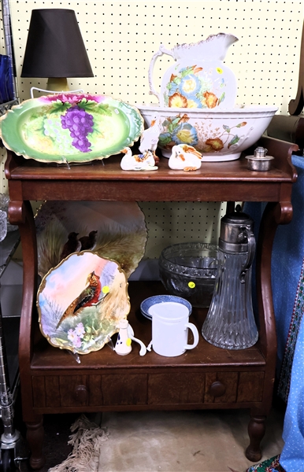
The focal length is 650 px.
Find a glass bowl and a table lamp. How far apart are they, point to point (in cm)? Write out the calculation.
Glass bowl: pixel (190, 271), depth ~ 206.1 cm
Table lamp: pixel (55, 49), depth ~ 180.2 cm
Offset in the image plane ~ 74.4 cm
Depth offset = 206.1 - 180.2 = 25.9 cm
Total distance = sqrt(offset in the image plane**2 + depth offset**2) = sqrt(74.4**2 + 25.9**2) = 78.8 cm
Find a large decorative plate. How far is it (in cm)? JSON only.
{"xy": [94, 221], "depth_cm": 205.0}
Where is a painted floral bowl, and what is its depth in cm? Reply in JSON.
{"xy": [210, 129], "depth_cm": 170.2}
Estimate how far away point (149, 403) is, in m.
1.80
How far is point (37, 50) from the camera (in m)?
1.81
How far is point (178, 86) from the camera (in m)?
1.75
